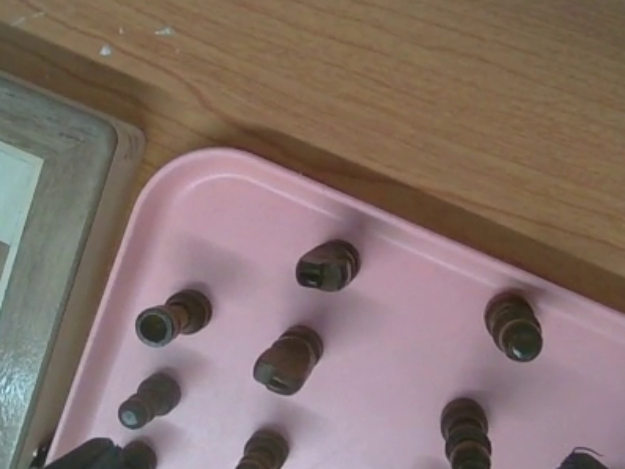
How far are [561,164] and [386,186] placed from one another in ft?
0.195

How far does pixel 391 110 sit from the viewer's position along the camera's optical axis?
216 millimetres

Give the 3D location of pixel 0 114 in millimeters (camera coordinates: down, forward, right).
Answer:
(-42, 220, -109)

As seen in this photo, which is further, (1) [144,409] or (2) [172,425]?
(2) [172,425]

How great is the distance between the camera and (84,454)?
0.082 metres

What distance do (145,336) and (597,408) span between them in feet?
0.513

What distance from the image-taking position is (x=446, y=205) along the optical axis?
0.705 ft

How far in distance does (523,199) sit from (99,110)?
0.524 feet

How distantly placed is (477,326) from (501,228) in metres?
0.035

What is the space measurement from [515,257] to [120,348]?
152mm

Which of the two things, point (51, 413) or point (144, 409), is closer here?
point (144, 409)

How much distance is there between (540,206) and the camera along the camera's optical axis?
8.20 inches

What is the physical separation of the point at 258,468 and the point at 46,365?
0.286 ft

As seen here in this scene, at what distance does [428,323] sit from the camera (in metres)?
0.217

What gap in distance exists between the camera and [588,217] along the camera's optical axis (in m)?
0.205

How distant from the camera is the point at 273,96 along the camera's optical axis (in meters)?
0.225

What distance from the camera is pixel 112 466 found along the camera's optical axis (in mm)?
86

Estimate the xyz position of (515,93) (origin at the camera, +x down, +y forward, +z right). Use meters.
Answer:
(-0.047, 0.207, 0.069)

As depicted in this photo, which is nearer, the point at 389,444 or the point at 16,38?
the point at 389,444

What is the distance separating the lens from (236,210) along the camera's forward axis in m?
0.227

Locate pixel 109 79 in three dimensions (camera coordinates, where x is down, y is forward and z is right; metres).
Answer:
(-0.058, 0.237, -0.076)
